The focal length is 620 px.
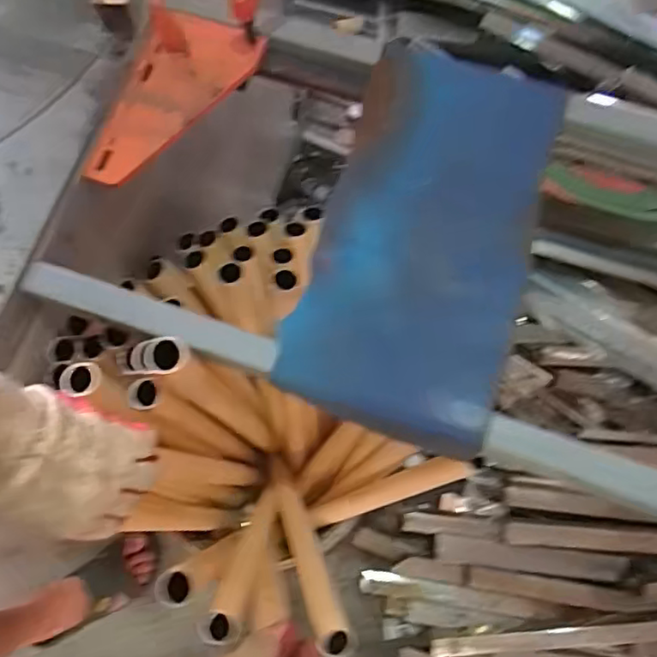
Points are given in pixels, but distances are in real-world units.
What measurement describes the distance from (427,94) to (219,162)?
791 mm

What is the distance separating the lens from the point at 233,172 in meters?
1.263

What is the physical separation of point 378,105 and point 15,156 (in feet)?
1.015

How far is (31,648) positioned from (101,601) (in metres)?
0.147

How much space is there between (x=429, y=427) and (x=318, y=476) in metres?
0.390

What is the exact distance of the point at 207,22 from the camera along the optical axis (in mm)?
560

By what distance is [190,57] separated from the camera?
1.797 ft

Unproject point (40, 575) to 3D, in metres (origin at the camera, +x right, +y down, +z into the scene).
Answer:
(-0.478, 0.410, 1.035)

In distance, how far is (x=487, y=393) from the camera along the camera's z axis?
45.4cm

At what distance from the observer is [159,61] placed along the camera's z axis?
550 mm

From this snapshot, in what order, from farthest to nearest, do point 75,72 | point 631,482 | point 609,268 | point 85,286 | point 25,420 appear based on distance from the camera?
point 609,268, point 75,72, point 85,286, point 631,482, point 25,420

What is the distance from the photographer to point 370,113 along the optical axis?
53.9cm

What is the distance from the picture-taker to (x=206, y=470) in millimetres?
691

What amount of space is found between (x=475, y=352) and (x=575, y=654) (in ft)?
2.327

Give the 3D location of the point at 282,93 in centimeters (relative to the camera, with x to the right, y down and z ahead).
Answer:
(-8.5, -43.5, 114.9)

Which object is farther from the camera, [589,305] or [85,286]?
[589,305]

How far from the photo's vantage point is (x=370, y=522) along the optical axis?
1100 mm

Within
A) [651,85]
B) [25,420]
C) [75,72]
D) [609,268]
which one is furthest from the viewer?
[651,85]

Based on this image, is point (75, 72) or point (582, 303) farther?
point (582, 303)

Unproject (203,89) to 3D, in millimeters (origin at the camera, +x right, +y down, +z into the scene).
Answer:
(-108, -207, 539)

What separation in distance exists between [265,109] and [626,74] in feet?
2.083

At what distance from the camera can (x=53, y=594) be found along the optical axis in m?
1.010

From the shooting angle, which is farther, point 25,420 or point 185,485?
point 185,485
